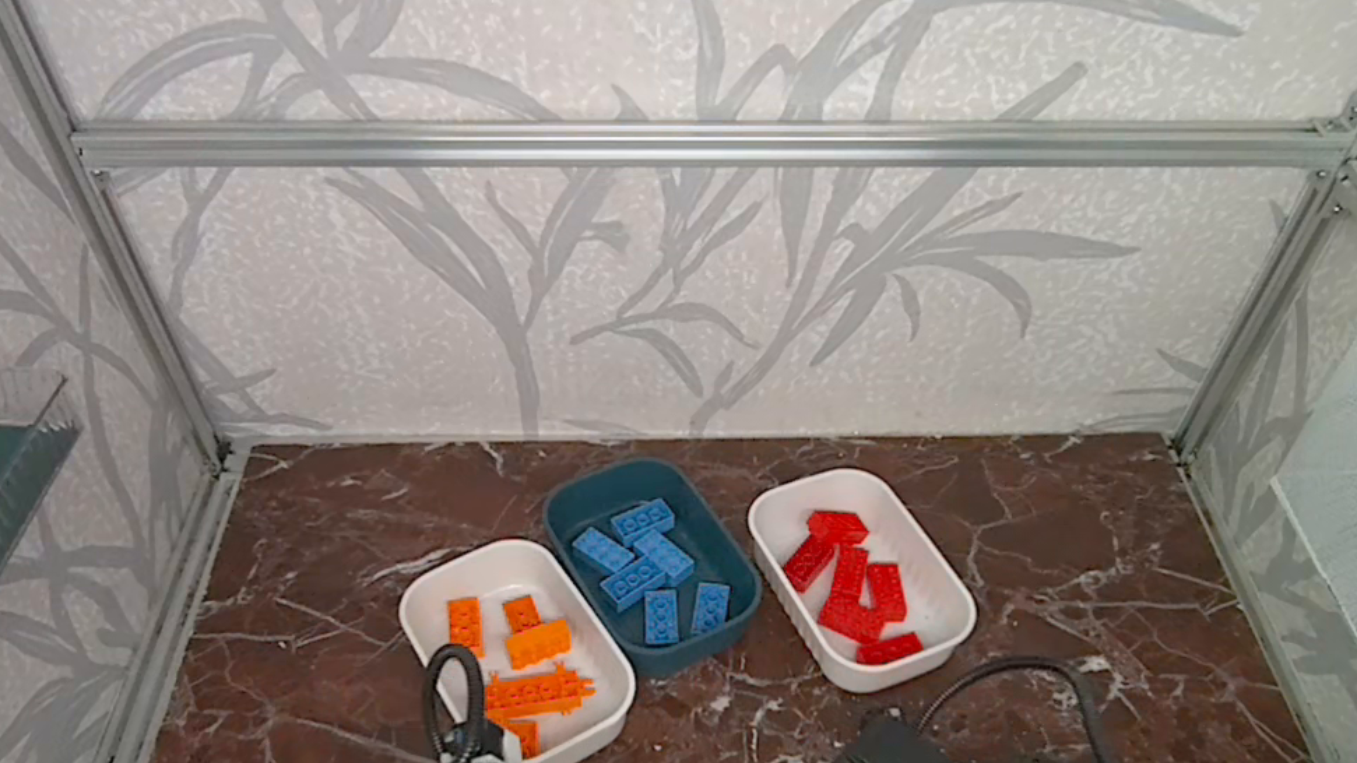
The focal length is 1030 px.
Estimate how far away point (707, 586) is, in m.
1.078
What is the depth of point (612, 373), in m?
1.199
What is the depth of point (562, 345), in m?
1.171
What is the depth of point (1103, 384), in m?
1.222
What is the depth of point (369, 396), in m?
1.218
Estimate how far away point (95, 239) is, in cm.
101.1
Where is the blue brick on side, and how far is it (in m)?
(642, 520), 1.125 m
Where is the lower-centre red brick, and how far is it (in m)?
(846, 611), 1.058 m
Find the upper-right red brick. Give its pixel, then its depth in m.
(888, 596), 1.075 m
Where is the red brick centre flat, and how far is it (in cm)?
(872, 643), 103.7 cm
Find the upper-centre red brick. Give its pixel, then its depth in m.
(832, 537), 1.102 m
